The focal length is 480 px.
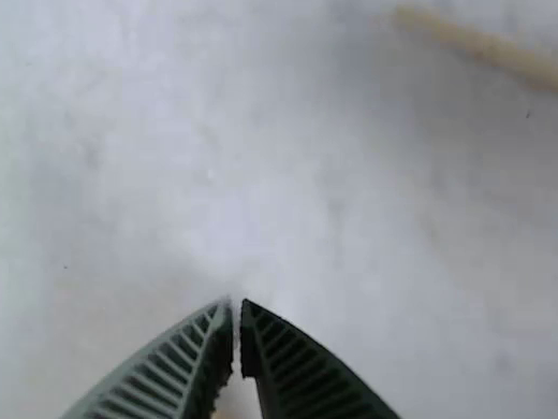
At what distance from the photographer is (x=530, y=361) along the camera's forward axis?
5.10 inches

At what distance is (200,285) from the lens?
150 millimetres

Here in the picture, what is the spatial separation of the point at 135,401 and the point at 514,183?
0.369 ft

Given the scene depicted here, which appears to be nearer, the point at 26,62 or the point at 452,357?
the point at 452,357

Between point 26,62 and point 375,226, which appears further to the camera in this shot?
point 26,62

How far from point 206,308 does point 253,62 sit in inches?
3.22

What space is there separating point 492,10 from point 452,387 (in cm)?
10.8

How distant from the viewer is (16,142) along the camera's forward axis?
0.173 meters

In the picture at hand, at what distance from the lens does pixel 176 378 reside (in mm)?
99

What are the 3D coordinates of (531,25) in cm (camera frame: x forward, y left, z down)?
(14.4, -7.2, -5.3)

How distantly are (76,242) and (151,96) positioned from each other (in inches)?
2.19

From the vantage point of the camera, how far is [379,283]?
14.0cm

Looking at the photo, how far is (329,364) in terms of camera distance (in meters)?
0.102

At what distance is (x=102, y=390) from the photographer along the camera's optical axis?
0.092m

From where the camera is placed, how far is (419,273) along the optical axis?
0.454 feet

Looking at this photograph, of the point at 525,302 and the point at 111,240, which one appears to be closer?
the point at 525,302

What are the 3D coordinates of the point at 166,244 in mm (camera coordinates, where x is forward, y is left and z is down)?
(155, 36, 11)

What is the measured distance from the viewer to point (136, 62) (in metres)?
0.169

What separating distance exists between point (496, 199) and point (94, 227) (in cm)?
12.5

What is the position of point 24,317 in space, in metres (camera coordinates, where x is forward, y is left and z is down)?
(0.161, 0.086, 0.036)

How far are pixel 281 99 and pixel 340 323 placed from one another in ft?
0.236
